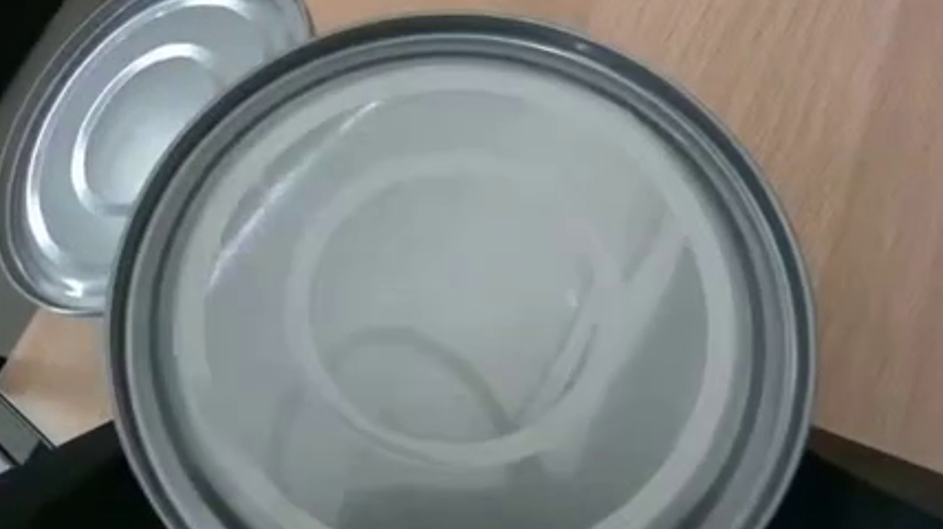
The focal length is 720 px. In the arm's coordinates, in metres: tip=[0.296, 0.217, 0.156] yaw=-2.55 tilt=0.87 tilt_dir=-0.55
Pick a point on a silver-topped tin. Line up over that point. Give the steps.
Silver-topped tin: at (461, 320)
Spot straight below the gripper: (451, 428)
Offset right in the picture ≈ 0.012 m
Offset up in the picture ≈ 0.005 m
Picture right, in the arm's axes = (cos(yaw), sin(yaw)) = (cos(-2.55), sin(-2.55)) = (-0.830, -0.558)
Picture up, in the arm's axes = (-sin(yaw), cos(yaw)) = (0.558, -0.830)
Move = offset right · picture right + offset up · picture up = 0.012 · (-0.830, -0.558) + 0.005 · (0.558, -0.830) = (-0.007, -0.011) m
Goal = tip + move = (0.296, 0.217) + (-0.007, -0.011) = (0.289, 0.206) m
Length of the move = √((-0.007)² + (-0.011)²) = 0.013 m
Lined up before the move (within 0.02 m)? 0.013 < 0.02, so yes
